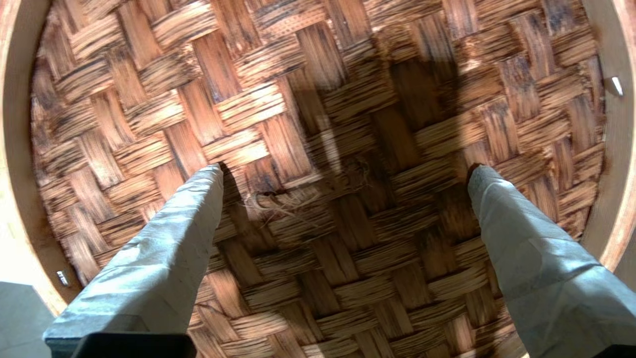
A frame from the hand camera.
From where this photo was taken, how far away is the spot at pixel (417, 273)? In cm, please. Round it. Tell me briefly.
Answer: The spot at pixel (417, 273) has a depth from the camera of 14 centimeters.
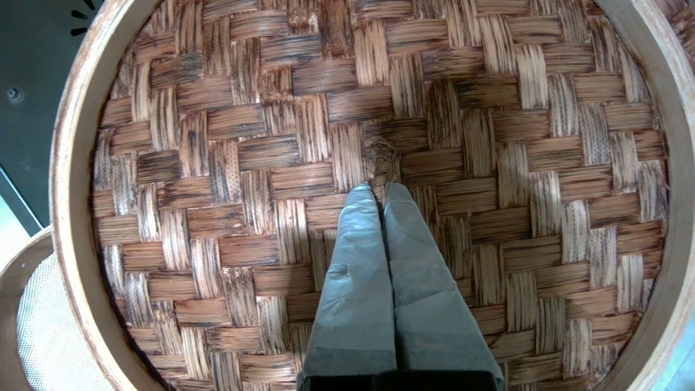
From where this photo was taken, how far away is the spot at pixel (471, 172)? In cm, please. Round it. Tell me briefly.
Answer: The spot at pixel (471, 172) has a depth from the camera of 14 centimeters.
